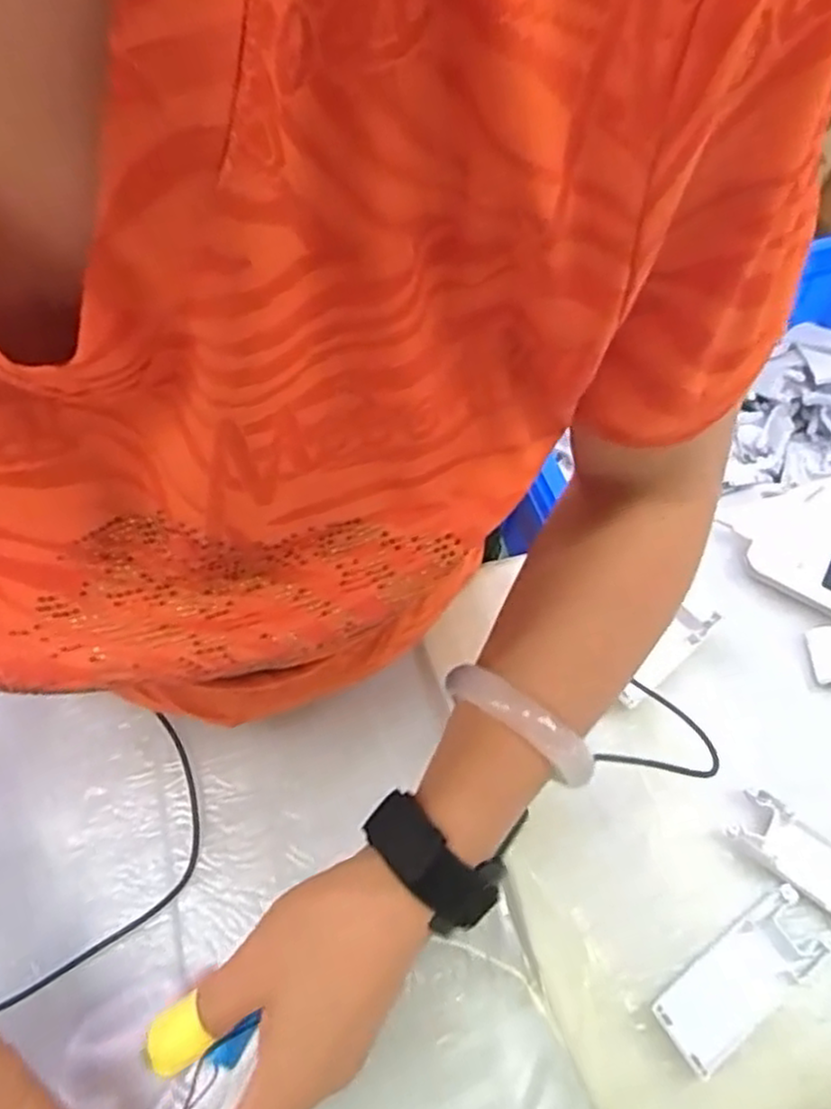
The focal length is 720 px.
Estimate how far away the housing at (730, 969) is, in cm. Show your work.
Edges: (674, 1045), (809, 911)
Actual size: about 10.3 cm
Size in the image = sqrt((809 - 674)^2 + (1045 - 911)^2) = 190 px
Depth = focal length * actual size / size in the image = 720 * 10.3 / 190 = 39.0 cm
